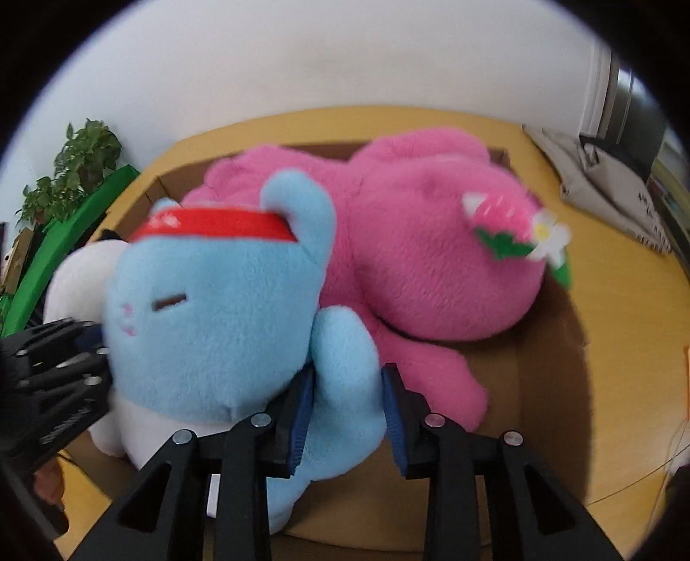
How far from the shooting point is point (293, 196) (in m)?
0.09

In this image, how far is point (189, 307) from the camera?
0.249ft

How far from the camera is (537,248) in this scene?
90 mm

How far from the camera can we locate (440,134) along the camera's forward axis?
189mm

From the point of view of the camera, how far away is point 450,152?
180 mm

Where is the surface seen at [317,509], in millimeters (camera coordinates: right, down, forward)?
(-20, 141, 136)

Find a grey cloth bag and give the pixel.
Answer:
[603,181]

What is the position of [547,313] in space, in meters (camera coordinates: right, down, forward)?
(0.132, 0.009, 0.139)

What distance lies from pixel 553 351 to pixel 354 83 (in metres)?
0.71

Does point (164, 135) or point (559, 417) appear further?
point (164, 135)

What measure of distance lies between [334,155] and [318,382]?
227 mm

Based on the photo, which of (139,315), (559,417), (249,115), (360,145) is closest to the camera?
(139,315)

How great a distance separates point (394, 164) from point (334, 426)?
0.539 feet

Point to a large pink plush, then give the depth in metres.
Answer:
(413, 259), 0.132 metres

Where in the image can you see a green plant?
(73, 168)

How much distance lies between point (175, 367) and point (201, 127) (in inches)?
36.28

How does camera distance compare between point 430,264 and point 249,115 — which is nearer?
point 430,264

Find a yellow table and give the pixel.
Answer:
(616, 311)

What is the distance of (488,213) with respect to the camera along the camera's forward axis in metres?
0.09

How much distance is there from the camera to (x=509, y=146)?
0.40 m

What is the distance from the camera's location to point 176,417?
7.9cm
